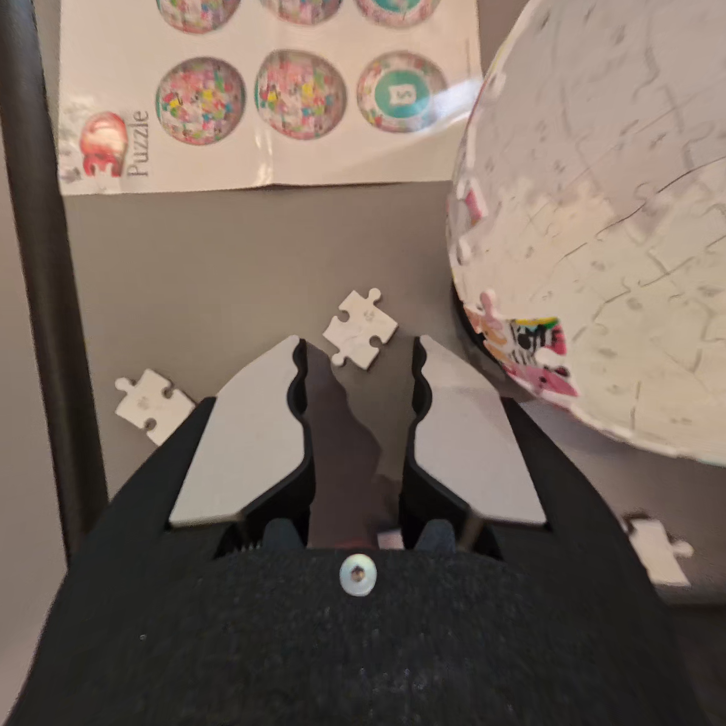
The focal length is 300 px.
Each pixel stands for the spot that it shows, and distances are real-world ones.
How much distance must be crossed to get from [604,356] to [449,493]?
0.200ft

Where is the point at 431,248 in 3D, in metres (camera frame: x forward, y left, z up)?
(0.148, -0.033, 0.055)

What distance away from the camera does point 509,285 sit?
2.97 inches

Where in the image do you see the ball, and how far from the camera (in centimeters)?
[608, 235], 11.6 centimeters

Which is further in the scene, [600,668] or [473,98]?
[473,98]

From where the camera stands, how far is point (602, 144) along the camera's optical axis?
10.6cm

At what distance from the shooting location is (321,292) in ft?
0.481

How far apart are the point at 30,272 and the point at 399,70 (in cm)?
20.6

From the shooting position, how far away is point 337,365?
14.2 centimetres

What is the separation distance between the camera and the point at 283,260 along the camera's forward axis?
148 mm

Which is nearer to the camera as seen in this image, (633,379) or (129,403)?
(633,379)

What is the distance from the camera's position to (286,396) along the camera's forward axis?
92 mm

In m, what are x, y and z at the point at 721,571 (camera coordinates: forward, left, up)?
(0.138, -0.163, -0.094)

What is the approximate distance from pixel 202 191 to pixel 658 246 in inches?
7.63

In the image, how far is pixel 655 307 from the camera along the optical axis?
0.331 ft

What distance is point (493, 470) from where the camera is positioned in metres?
0.070

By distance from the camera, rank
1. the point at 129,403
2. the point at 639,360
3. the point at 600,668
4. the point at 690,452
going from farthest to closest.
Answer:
the point at 129,403, the point at 639,360, the point at 690,452, the point at 600,668

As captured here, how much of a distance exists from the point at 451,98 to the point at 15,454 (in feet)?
0.886
